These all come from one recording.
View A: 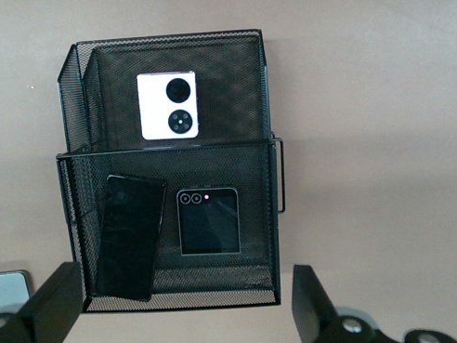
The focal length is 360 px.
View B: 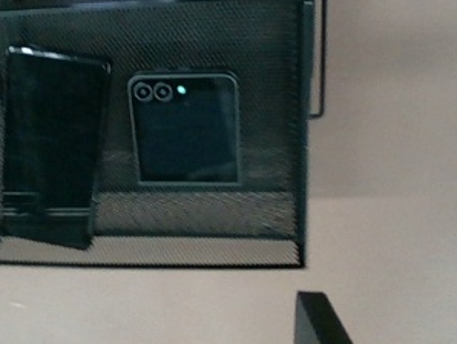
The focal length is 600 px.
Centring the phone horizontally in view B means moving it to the right.
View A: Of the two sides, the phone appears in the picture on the left.
